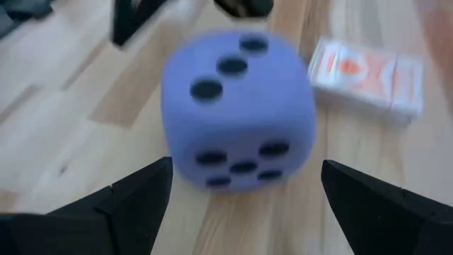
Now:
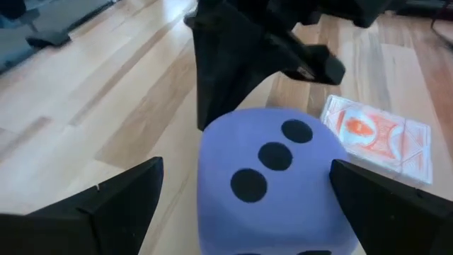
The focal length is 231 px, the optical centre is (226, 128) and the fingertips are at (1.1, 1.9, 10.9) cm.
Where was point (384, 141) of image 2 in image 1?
[375, 77]
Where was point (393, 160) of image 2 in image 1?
[383, 95]
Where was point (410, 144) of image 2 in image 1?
[401, 78]
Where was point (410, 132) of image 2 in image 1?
[402, 68]
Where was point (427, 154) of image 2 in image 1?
[418, 87]
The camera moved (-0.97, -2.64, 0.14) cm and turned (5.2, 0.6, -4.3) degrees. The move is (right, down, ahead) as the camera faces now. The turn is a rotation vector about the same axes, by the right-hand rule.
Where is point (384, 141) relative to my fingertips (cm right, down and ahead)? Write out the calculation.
In image 1: (375, 77)
Lens distortion: small
With the camera's turn undone = (375, 77) rotated by (-5.2, -0.6, 4.3) degrees = (372, 110)
Parallax in y = 110 - 141 = -31 px
Pixels from centre = 110 - 128 = -18 px
Depth = (focal length * move down - pixels from centre * move ahead) / parallax = (231 * (-2.64) - (-18) * 0.14) / (-31) = (-609.84 - (-2.52)) / (-31) = -607.32 / (-31) = 19.6 cm
Right of the camera ~ 13.6 cm
Down from the camera ~ 1.1 cm
Offset = (right, down, depth) - fingertips = (13.6, 1.1, 19.6) - (1.1, 1.9, 10.9) = (12.5, -0.8, 8.7) cm
Is that point where the fingertips would close? no
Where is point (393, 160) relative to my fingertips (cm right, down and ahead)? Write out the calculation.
In image 1: (383, 95)
Lens distortion: small
With the camera's turn undone = (383, 95) rotated by (-5.2, -0.6, 4.3) degrees = (380, 128)
Parallax in y = 128 - 160 = -32 px
Pixels from centre = 128 - 128 = 0 px
Depth = (focal length * move down - pixels from centre * move ahead) / parallax = (231 * (-2.64) - 0 * 0.14) / (-32) = (-609.84 - 0) / (-32) = -609.84 / (-32) = 19.1 cm
Right of the camera = (x - centre x) * depth / focal length = (393 - 226) * 19.1 / 231 = 13.8 cm
Down from the camera = (y - centre y) * depth / focal length = (160 - 128) * 19.1 / 231 = 2.6 cm
Offset = (right, down, depth) - fingertips = (13.8, 2.6, 19.1) - (1.1, 1.9, 10.9) = (12.7, 0.7, 8.2) cm
Is that point where the fingertips would close? no
